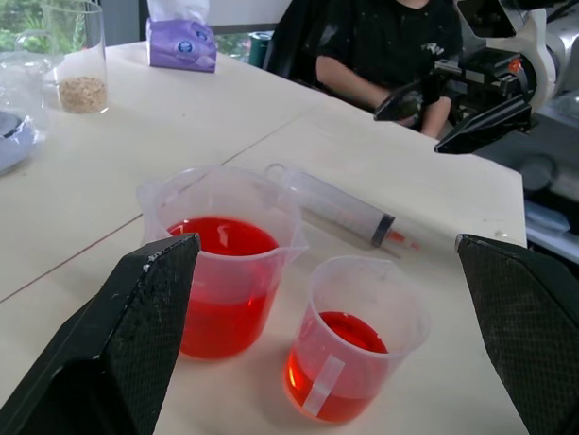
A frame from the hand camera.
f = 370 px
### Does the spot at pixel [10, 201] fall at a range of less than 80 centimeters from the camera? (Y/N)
Y

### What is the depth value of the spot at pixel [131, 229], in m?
Maybe 0.34 meters.

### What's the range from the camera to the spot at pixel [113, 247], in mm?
Roughly 317 millimeters from the viewpoint.

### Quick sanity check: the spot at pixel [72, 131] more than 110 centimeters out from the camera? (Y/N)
N

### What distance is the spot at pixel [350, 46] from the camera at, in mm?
Roughly 1122 millimeters from the viewpoint.

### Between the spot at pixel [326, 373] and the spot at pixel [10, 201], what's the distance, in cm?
31 centimeters

